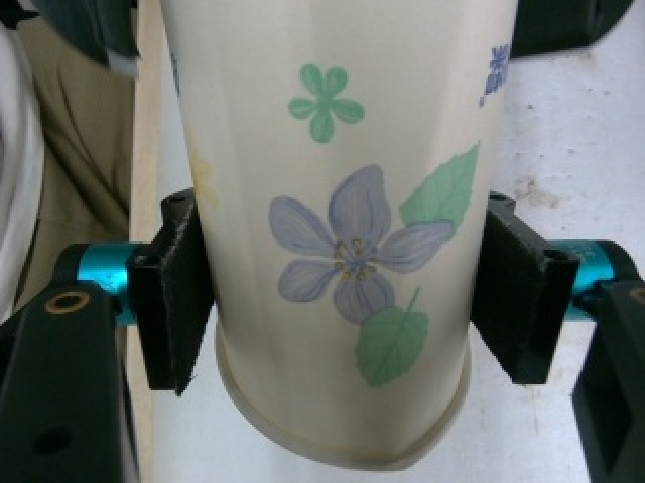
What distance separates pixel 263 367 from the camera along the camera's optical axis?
0.295 feet

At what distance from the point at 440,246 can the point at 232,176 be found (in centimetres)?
3.8

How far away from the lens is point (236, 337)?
3.60 inches

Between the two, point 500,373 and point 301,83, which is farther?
point 500,373

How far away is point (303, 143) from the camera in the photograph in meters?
0.066

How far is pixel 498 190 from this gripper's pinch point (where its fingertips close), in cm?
12.9

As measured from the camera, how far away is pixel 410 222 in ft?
0.241

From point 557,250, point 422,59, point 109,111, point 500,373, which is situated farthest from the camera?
point 109,111

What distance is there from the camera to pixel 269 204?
0.072 meters

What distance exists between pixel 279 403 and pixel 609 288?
6.5 cm

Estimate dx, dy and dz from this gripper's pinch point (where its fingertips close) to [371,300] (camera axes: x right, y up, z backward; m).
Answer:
(0.006, -0.004, 0.034)

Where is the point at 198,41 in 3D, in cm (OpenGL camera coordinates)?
(-1.9, 3.0, -6.5)

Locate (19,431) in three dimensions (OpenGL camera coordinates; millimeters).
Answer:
(-34, -22, -47)

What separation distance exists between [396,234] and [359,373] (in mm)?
30

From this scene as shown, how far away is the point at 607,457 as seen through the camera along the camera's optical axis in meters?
0.070

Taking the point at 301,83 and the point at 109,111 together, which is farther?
the point at 109,111

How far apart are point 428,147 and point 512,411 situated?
6.55 inches

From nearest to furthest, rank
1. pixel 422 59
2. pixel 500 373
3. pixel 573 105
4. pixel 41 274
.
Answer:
pixel 422 59, pixel 500 373, pixel 573 105, pixel 41 274

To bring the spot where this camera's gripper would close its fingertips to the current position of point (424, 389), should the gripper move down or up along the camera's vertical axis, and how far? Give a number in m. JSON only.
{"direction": "down", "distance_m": 0.024}

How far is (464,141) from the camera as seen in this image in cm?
7.2

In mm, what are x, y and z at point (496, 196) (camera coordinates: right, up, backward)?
(43, 11, -111)

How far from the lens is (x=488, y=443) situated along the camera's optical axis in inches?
7.50

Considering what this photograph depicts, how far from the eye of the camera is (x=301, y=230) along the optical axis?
0.073 metres

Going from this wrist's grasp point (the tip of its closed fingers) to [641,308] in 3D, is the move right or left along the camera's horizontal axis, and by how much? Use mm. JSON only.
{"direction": "right", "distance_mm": 48}

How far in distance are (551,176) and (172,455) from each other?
0.696 feet

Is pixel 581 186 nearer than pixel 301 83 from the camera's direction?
No

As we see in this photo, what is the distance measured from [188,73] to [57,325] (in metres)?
0.044
